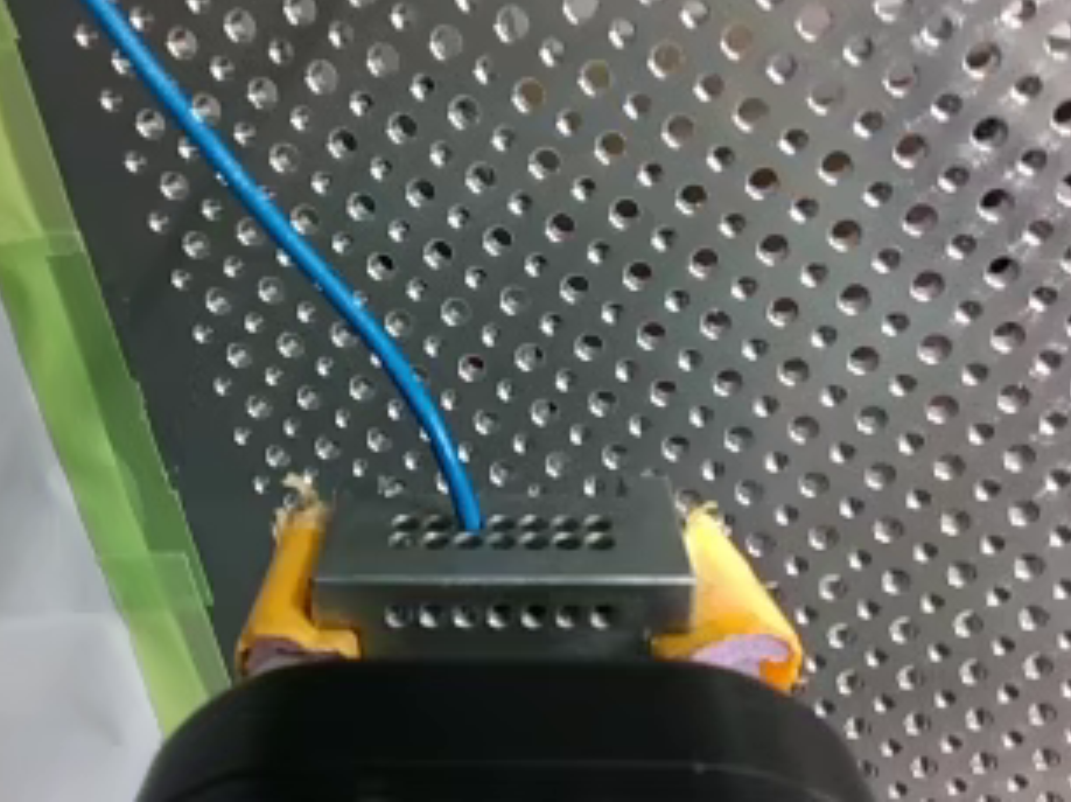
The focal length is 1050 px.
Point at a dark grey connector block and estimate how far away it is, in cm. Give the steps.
Pixel: (502, 590)
Opposite edges: (316, 569), (691, 569)
Size in the image = 691 − 316 = 375 px
Actual size ≈ 3.9 cm
Distance = focal length × actual size / size in the image = 1050 × 3.9 / 375 = 10.9 cm
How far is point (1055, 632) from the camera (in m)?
0.35
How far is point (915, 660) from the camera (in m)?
0.36
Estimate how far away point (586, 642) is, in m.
0.11
